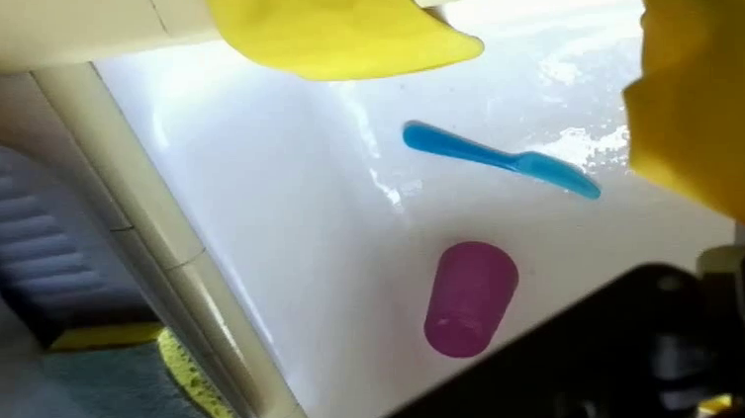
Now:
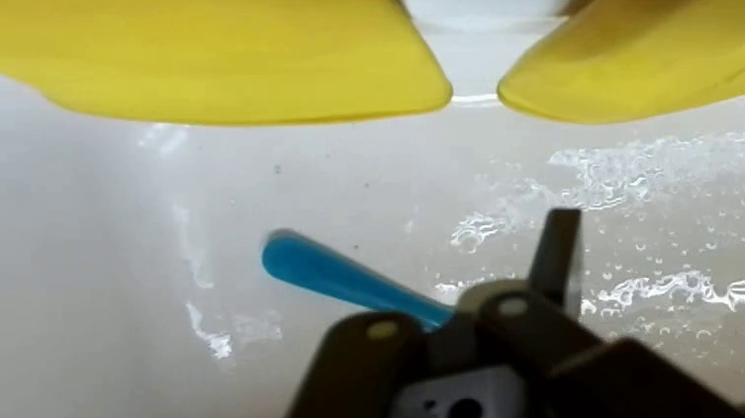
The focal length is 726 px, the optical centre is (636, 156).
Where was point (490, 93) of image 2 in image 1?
[513, 27]
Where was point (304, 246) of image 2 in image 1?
[424, 129]
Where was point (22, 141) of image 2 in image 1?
[275, 92]
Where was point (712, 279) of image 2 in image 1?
hidden
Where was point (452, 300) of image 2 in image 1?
[517, 151]
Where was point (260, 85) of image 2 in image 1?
[394, 62]
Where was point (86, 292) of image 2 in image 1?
[318, 166]
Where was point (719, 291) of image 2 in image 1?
hidden
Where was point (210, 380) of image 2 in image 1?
[388, 210]
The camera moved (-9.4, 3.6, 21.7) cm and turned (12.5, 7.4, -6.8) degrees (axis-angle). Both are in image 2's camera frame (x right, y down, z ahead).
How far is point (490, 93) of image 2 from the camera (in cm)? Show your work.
In image 1: (513, 27)
Lens distortion: small
Corrected for the turn = (513, 27) rotated by (-12.5, -7.4, 6.8) degrees = (424, 166)
Parallax in y = 166 - 93 = 73 px
Pixels from centre = 166 - 156 = 10 px
Depth = (focal length · move down - pixels from centre · move ahead) / parallax = (726 · 3.6 - 10 · 21.7) / 73 = (2613.6 - 217) / 73 = 2396.6 / 73 = 32.8 cm
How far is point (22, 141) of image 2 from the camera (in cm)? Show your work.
In image 1: (275, 92)
Lens distortion: small
Corrected for the turn = (275, 92) rotated by (-12.5, -7.4, 6.8) degrees = (152, 201)
Parallax in x = 152 - 22 = 130 px
Pixels from centre = 152 - 636 = -484 px
Depth = (focal length · move right - pixels from centre · move ahead) / parallax = (726 · (-9.4) - (-484) · 21.7) / 130 = (-6824.4 - (-10502.8)) / 130 = 3678.4 / 130 = 28.3 cm
